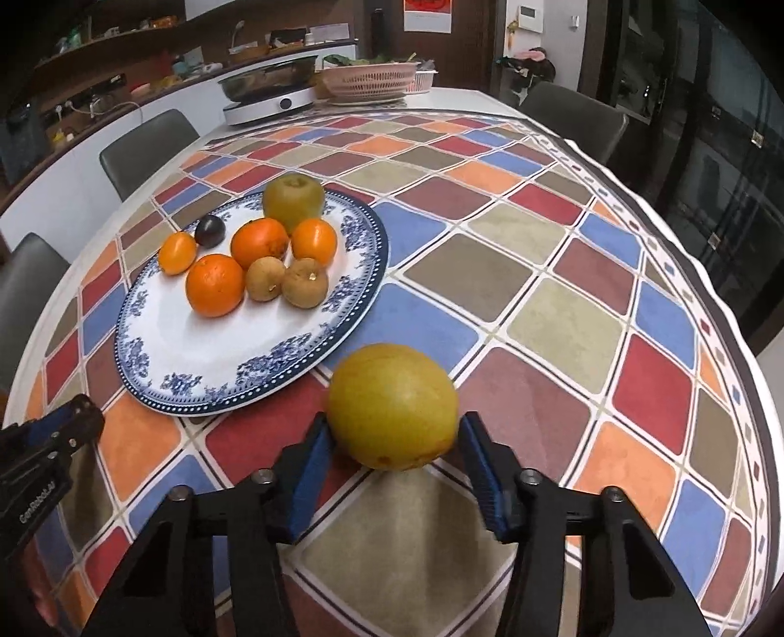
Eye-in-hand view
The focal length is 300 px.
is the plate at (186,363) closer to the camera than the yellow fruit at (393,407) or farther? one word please farther
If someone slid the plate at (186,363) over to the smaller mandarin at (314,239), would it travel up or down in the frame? up
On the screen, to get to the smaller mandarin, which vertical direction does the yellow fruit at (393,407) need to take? up
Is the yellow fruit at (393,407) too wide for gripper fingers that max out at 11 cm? no
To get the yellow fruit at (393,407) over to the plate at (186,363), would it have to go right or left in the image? left
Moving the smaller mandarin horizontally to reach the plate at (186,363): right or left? left
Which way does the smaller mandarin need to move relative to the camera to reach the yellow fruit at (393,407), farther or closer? closer
